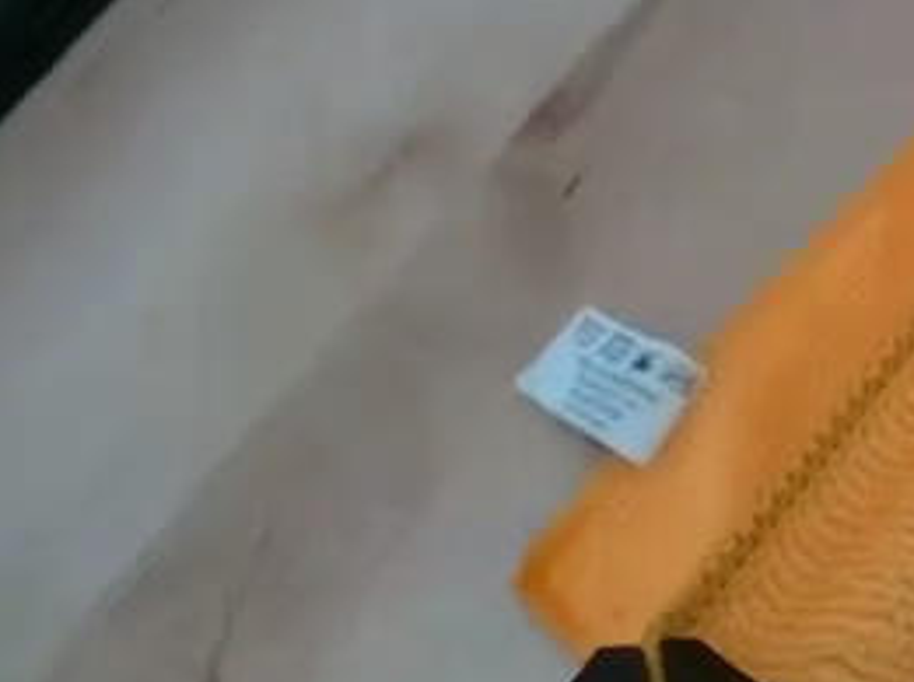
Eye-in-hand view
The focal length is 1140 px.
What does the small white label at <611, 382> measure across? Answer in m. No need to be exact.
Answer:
~0.03 metres
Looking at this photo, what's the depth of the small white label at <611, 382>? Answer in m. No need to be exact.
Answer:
~0.20 metres
